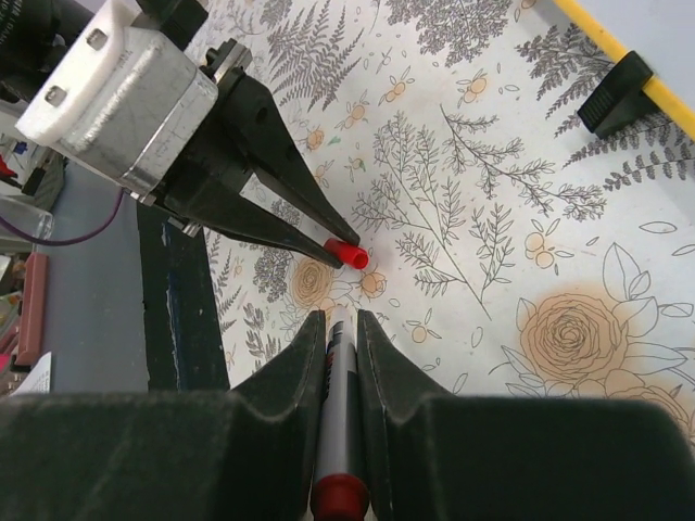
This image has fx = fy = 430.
Prompt: Of the surface at (298,140) and the surface at (182,91), which one is farther from the camera?
A: the surface at (298,140)
B: the surface at (182,91)
Response: A: the surface at (298,140)

Prompt: Of the surface at (622,105) and the surface at (364,364), which one is farther from the camera?
A: the surface at (364,364)
B: the surface at (622,105)
Response: B: the surface at (622,105)

Prompt: Of the surface at (128,341) and the surface at (257,334), which one is farther from the camera?
A: the surface at (257,334)
B: the surface at (128,341)
Response: B: the surface at (128,341)

Prompt: Estimate, in the real 3D scene, the distance from the surface at (182,91) to the surface at (128,341).
A: 42.6 centimeters
B: 9.8 centimeters
C: 16.0 centimeters
D: 26.1 centimeters
Response: A: 42.6 centimeters

